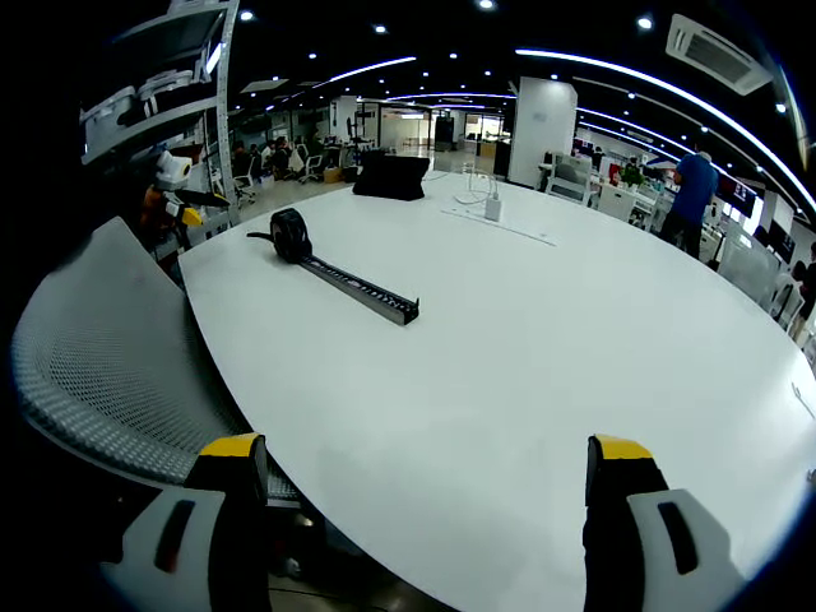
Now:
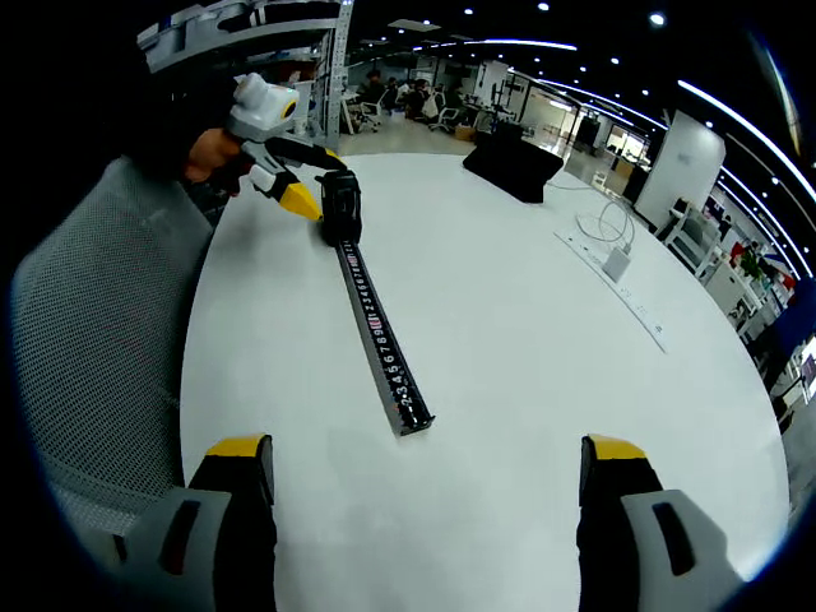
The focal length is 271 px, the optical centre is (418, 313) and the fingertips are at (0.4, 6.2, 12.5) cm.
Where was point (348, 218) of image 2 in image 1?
[300, 240]
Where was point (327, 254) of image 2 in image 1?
[292, 269]
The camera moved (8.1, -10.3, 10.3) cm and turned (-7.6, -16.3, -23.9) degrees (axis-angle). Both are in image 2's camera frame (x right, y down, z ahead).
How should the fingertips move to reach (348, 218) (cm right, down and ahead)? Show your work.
Match in image 1: (300, 240)
Lens distortion: too large to triangulate
Depth ≈ 30.2 cm
Right of the camera ≈ -8.4 cm
Down from the camera ≈ -11.3 cm
From the fingertips = (right, down, depth) - fingertips = (-8.4, -11.3, 30.2) - (0.4, 6.2, 12.5) = (-8.8, -17.5, 17.7) cm
Between the fingers? no
